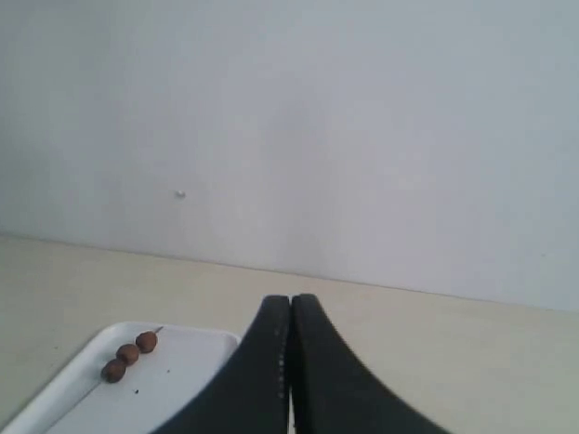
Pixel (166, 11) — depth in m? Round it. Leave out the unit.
0.63
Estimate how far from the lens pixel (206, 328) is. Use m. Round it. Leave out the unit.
0.61
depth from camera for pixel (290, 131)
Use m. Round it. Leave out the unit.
0.65
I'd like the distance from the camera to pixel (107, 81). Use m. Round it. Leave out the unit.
0.71
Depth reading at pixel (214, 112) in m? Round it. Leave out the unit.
0.68
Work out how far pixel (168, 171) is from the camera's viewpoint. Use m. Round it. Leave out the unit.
0.75
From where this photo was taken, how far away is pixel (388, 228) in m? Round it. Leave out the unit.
0.67
